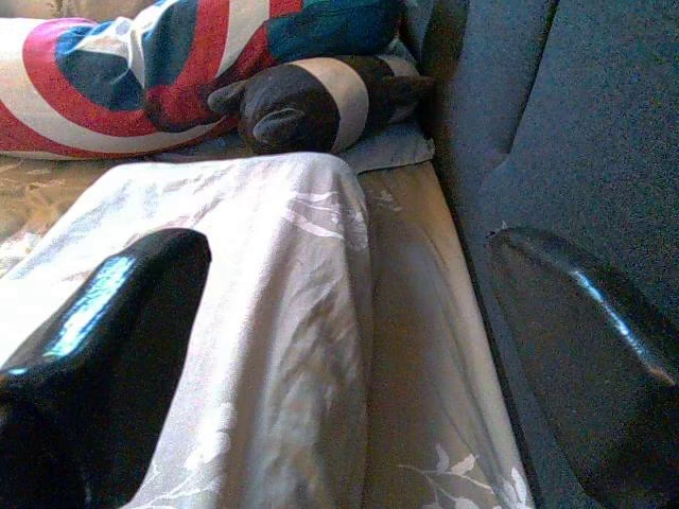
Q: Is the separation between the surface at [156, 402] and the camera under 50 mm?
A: no
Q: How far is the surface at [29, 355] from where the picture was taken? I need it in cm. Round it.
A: 5
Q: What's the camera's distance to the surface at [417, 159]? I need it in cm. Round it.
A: 72
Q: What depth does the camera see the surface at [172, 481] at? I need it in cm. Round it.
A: 24
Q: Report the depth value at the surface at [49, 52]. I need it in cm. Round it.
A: 60
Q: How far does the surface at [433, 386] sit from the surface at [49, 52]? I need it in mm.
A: 670
